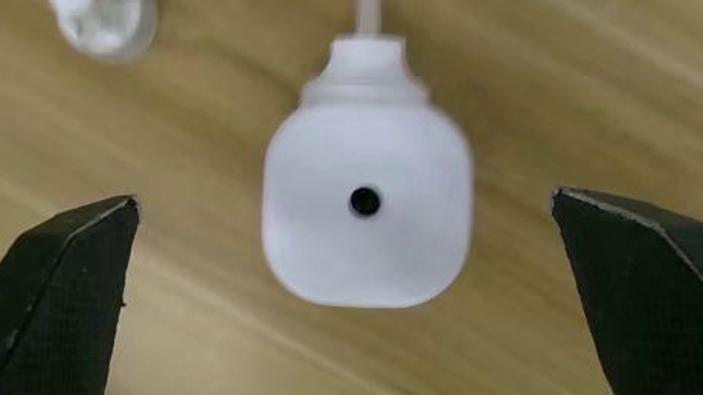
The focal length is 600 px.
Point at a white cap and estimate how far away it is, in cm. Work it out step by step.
Position in the image: (104, 8)
Endpoints: (56, 15), (156, 9)
Size in the image = √((156 - 56)² + (15 - 9)²) = 100 px
True size ≈ 3.1 cm
Depth = focal length × true size / size in the image = 600 × 3.1 / 100 = 18.6 cm
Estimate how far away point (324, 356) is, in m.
0.202
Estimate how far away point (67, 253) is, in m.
0.072
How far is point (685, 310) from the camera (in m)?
0.069
